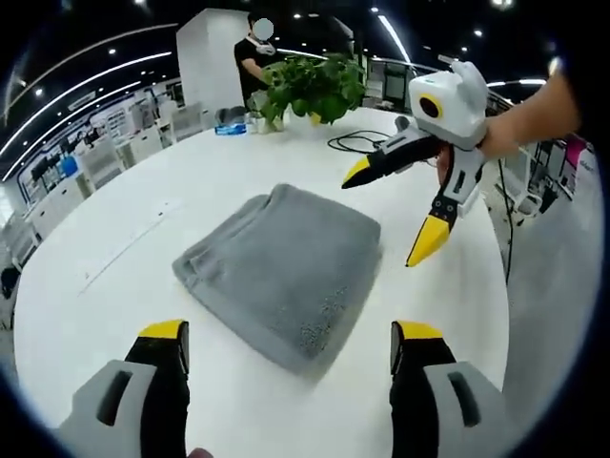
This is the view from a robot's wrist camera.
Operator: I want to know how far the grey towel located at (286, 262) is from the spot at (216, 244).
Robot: 9.1 cm.
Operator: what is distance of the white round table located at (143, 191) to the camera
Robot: 42.1 cm.
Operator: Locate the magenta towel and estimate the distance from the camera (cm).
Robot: There isn't a magenta towel in this view.
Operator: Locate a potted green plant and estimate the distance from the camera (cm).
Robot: (310, 86), 47.9 cm
